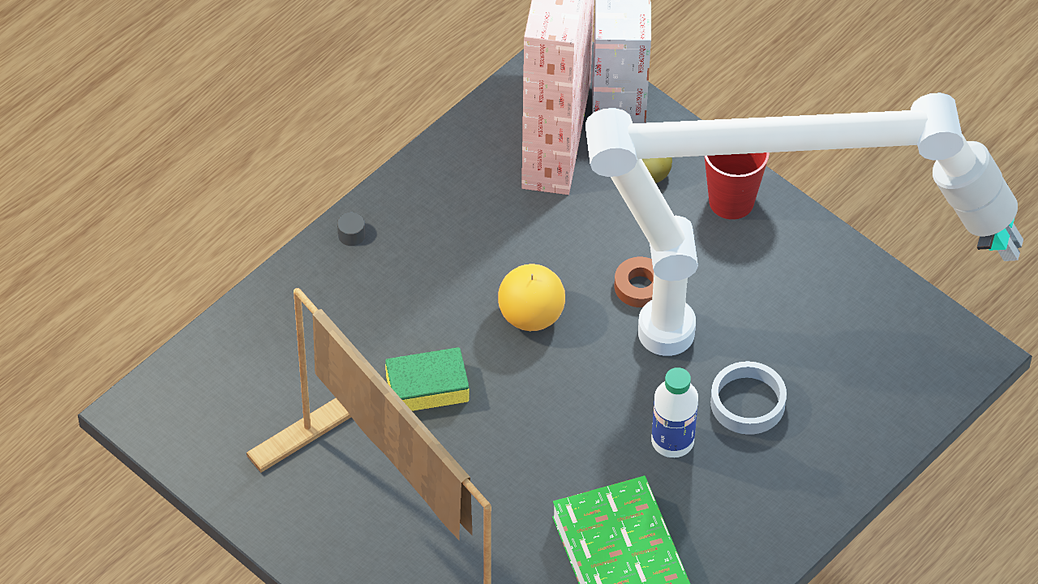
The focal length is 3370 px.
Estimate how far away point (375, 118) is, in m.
5.237
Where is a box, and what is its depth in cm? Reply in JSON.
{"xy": [622, 57], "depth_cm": 426.4}
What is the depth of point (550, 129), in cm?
422.4
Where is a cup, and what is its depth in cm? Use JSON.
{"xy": [734, 182], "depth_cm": 422.8}
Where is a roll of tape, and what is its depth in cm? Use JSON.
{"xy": [754, 373], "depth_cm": 415.6}
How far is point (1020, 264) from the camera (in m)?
5.083
